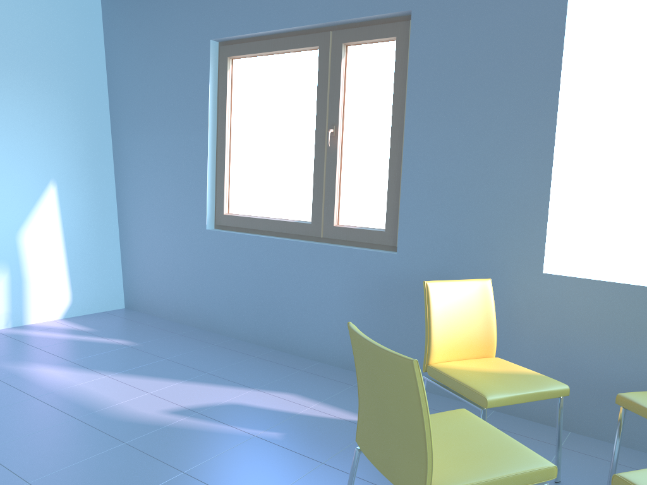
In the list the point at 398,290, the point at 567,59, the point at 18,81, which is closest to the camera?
the point at 567,59

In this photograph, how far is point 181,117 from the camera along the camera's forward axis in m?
3.93

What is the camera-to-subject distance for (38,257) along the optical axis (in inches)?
154

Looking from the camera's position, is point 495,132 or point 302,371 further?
point 302,371

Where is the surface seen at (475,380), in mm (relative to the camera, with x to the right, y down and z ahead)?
(565, 513, 2082)

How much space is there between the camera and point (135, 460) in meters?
2.14

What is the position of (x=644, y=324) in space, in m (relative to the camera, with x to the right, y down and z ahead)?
(1.35, 0.35, 2.36)

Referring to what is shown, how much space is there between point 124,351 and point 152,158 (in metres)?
1.48

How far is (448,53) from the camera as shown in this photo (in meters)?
2.78

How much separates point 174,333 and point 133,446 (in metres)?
1.62

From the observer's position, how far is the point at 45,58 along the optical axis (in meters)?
3.99

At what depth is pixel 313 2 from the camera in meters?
3.22

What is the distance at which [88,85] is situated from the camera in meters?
4.26

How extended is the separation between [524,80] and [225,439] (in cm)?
207

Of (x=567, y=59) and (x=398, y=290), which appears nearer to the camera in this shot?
(x=567, y=59)

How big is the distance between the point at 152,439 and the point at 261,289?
1.42 meters

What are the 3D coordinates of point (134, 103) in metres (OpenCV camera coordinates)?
(-1.42, -1.04, 4.22)

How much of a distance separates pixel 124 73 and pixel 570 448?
3.84 meters

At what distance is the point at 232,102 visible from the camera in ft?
12.4

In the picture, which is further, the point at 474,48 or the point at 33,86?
the point at 33,86

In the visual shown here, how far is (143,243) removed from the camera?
4266 mm

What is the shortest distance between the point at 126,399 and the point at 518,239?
2022 mm

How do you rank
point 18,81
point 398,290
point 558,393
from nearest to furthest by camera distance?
point 558,393
point 398,290
point 18,81
